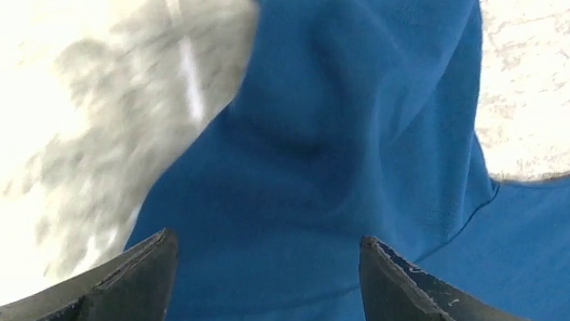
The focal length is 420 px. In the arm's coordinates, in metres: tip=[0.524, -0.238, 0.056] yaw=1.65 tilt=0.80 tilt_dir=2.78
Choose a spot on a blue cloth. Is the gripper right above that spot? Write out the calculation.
Blue cloth: at (343, 141)
Going straight down, the gripper lands at: (239, 223)
Error right in the picture: about 0.037 m
Error up in the picture: about 0.035 m
Picture right, in the arm's axes = (cos(yaw), sin(yaw)) = (cos(1.65), sin(1.65)) = (-0.079, 0.997)
Picture up, in the arm's axes = (-sin(yaw), cos(yaw)) = (-0.997, -0.079)
Move = error right * picture right + error up * picture up = 0.037 * (-0.079, 0.997) + 0.035 * (-0.997, -0.079) = (-0.038, 0.034) m
Target = tip + move = (0.524, -0.238) + (-0.038, 0.034) = (0.486, -0.204) m
Distance to move = sqrt((-0.038)^2 + 0.034^2) = 0.051 m
Lined up (within 0.02 m)? 0.051 >= 0.02, so no
